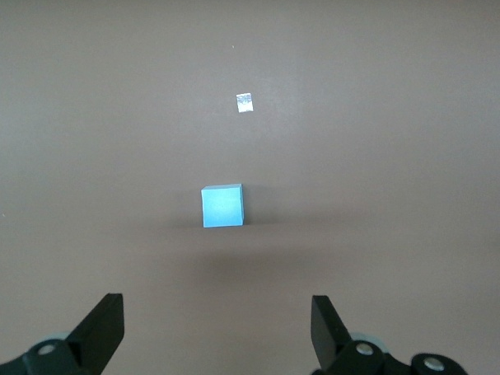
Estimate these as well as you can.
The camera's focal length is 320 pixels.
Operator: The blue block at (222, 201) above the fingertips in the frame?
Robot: yes
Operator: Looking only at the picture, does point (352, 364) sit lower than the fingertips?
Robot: yes
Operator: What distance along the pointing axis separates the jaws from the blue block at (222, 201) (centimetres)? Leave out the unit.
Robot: 32.7
